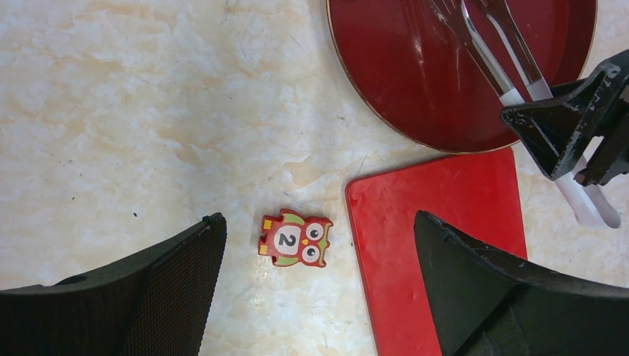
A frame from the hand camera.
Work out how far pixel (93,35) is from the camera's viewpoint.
Roughly 288 mm.
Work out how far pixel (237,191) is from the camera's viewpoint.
Roughly 322 mm.
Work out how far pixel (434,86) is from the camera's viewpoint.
Roughly 344 mm.
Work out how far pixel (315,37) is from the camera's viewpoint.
Roughly 322 mm.
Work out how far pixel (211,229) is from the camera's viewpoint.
Roughly 127 mm.
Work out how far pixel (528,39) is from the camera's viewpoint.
Roughly 358 mm.
